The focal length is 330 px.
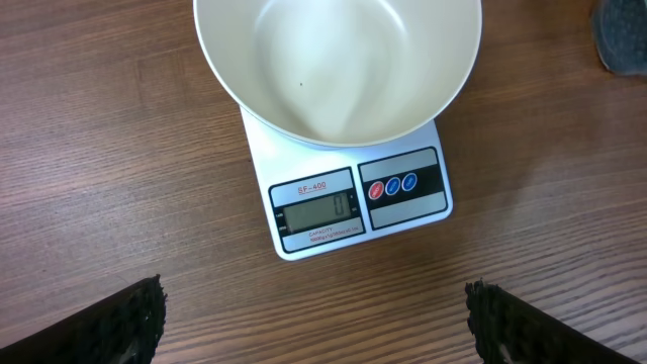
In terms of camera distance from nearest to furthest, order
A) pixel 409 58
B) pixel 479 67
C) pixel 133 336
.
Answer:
pixel 133 336 < pixel 409 58 < pixel 479 67

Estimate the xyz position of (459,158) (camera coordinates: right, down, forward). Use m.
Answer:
(0.122, -0.022, 0.295)

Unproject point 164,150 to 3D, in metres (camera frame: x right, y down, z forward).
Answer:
(-0.133, -0.027, 0.272)

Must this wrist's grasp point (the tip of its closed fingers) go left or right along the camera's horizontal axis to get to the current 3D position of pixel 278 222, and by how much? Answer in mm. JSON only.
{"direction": "left", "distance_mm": 35}

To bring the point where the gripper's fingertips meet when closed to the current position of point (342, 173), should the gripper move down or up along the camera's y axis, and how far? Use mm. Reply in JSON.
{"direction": "up", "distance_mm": 41}

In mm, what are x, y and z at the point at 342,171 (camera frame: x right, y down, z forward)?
(14, -9, 261)

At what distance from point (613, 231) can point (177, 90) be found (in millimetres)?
415

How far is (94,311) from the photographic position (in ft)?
0.23

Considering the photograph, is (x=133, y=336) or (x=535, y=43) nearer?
(x=133, y=336)

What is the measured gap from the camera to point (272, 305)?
271mm

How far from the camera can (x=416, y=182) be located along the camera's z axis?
269 millimetres

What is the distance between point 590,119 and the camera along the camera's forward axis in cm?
31.1

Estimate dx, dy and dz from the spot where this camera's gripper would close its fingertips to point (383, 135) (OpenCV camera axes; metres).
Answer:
(0.037, -0.062, 0.103)

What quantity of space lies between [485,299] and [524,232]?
0.801ft

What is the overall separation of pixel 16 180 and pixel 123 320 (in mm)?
273

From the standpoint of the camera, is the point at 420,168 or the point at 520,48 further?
the point at 520,48

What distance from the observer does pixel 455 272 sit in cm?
28.7

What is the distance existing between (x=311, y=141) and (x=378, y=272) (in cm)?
15.3

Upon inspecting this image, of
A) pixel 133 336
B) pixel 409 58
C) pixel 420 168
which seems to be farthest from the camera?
pixel 420 168

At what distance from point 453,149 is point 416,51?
9.8 centimetres

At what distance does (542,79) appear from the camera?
12.16 inches

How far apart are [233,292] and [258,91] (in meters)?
0.16

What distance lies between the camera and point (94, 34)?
0.897ft

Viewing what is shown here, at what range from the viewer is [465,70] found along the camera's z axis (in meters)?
0.19

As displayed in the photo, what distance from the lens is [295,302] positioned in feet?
0.90

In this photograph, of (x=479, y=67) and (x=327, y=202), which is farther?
(x=479, y=67)

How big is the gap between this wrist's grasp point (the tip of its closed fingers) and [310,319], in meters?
0.20
